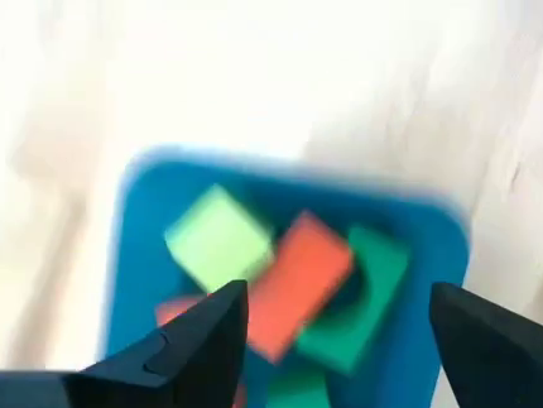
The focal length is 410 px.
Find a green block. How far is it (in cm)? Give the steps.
Position in the image: (219, 241)
Edge pixels: (189, 275), (251, 215)
Apparent size = sqrt((251 - 189)**2 + (275 - 215)**2) = 86 px
Real size ~ 3.1 cm
Distance from the camera = focal length * real size / apparent size = 410 * 3.1 / 86 = 14.8 cm
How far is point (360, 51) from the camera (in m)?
0.20
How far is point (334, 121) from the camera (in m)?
0.20
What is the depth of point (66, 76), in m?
0.20
